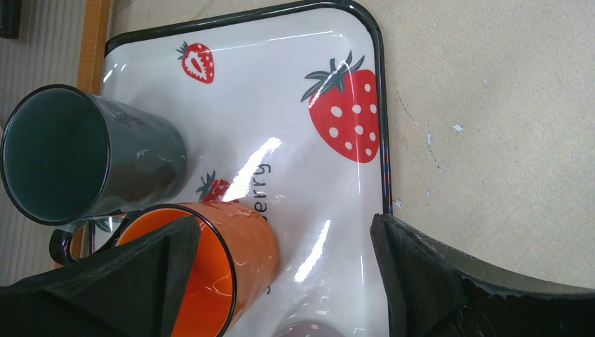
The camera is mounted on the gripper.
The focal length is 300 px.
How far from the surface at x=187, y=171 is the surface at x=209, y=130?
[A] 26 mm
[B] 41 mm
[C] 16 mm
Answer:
B
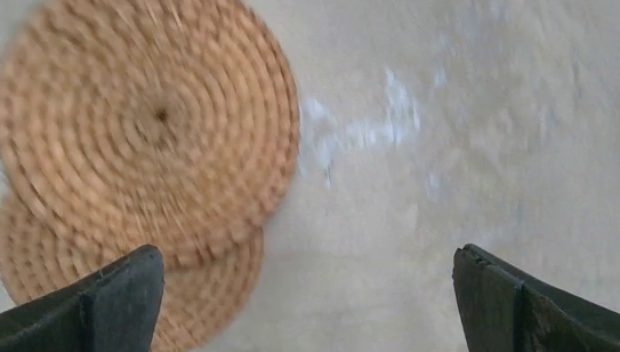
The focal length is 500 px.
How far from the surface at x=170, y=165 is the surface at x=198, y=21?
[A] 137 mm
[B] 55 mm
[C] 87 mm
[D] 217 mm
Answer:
B
